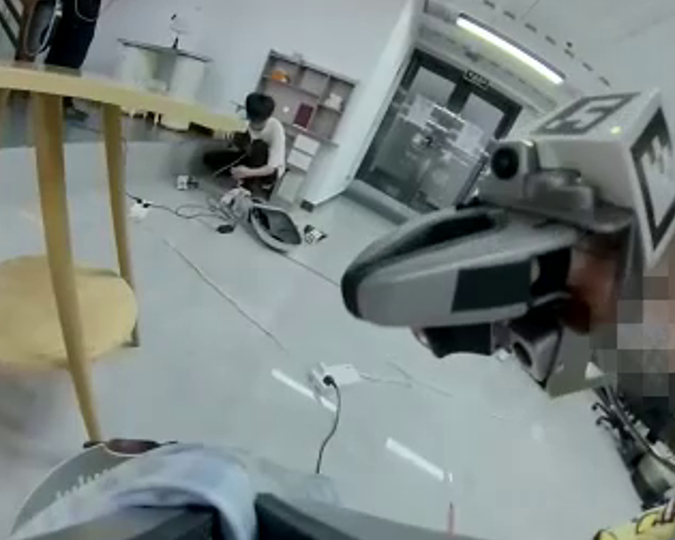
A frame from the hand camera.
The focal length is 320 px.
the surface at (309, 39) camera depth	2.9 metres
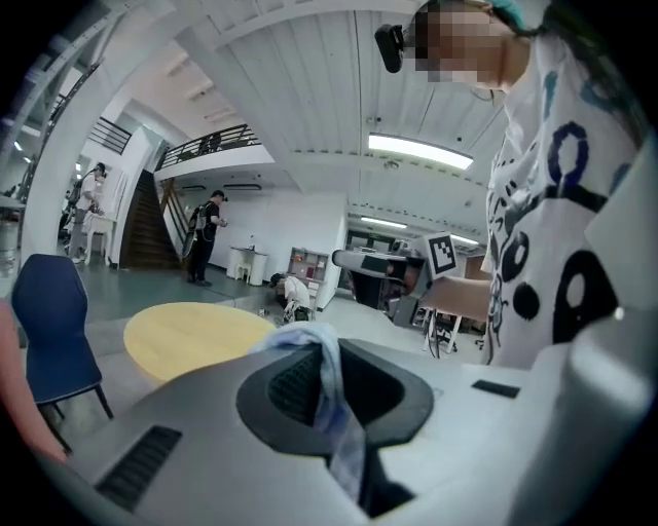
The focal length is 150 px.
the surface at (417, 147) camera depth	1.3 metres
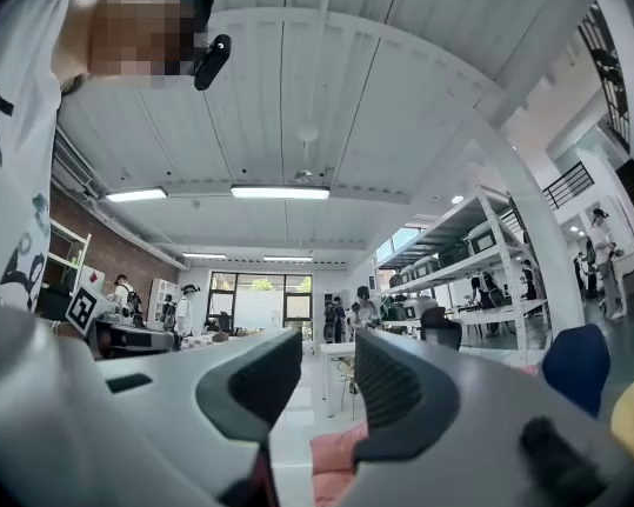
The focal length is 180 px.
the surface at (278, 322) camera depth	5.4 metres
